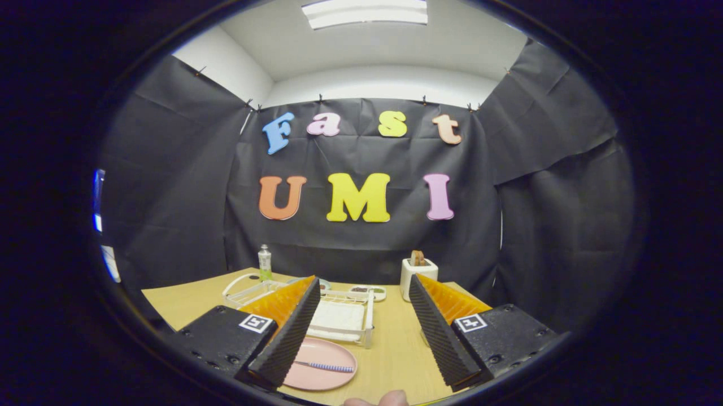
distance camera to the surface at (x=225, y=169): 33.9 inches
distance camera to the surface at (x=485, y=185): 36.8 inches
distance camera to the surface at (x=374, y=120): 41.3 inches
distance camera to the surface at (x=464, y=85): 43.6 inches
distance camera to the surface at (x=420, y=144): 40.0 inches
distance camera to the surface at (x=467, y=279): 34.4 inches
